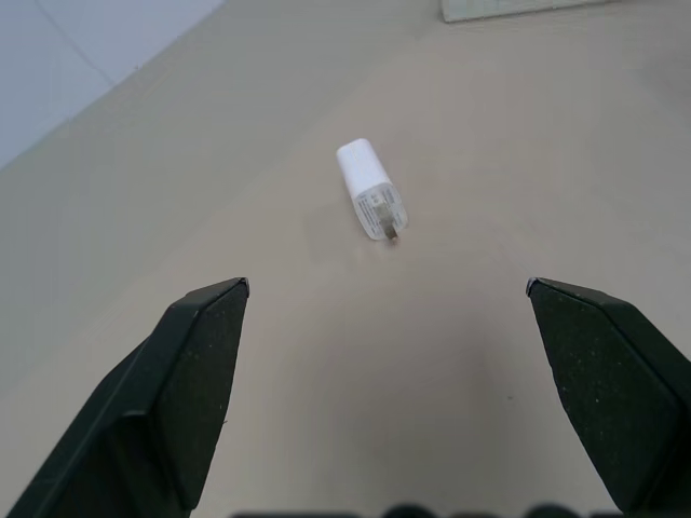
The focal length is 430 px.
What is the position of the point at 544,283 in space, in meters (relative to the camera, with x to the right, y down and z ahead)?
(0.046, 0.005, 0.097)

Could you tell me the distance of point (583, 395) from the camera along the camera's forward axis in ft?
0.26

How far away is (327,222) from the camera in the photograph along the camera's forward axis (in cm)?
24.9

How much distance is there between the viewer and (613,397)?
71 mm

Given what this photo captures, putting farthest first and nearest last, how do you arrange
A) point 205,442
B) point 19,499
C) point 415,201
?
point 415,201
point 205,442
point 19,499

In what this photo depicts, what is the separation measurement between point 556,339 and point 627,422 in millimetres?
25

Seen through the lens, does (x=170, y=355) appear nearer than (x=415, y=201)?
Yes

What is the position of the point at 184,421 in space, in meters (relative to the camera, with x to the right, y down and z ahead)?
(-0.025, 0.025, 0.066)

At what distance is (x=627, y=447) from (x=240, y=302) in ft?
0.25

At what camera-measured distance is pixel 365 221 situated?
8.50 inches

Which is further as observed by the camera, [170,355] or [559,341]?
[559,341]

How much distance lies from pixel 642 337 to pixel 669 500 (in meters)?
0.02

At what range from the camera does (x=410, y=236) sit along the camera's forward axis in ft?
0.73

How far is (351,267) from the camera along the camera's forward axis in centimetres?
22.4

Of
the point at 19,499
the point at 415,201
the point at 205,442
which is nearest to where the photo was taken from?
the point at 19,499

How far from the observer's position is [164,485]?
0.07 metres

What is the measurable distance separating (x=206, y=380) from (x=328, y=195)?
196mm

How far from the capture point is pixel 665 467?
61 millimetres

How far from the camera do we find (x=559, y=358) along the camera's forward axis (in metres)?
0.09

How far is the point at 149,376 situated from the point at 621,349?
0.07 metres

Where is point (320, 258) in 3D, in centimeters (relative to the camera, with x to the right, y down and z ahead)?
(-1.4, -0.1, 23.5)
